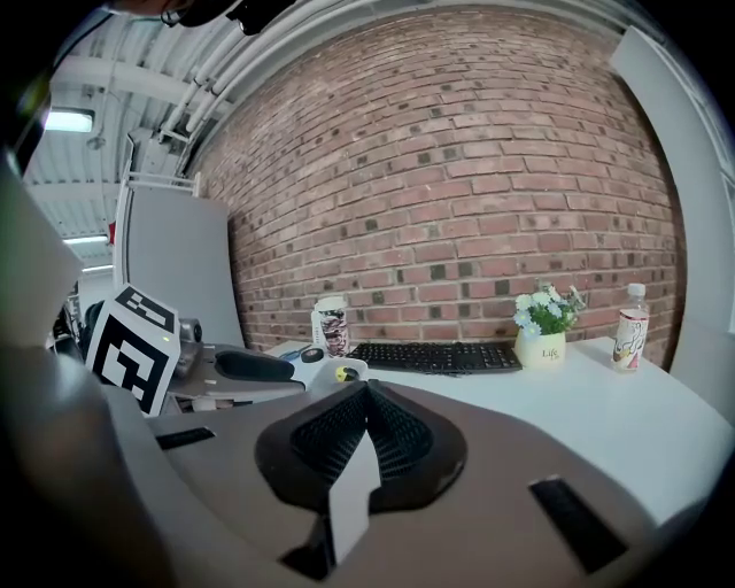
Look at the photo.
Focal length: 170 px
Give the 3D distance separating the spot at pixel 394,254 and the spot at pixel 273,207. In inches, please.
22.8 inches
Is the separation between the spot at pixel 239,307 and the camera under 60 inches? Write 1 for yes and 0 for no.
1
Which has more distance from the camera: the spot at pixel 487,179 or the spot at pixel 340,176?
The spot at pixel 340,176
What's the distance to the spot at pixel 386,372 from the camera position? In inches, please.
15.9 inches
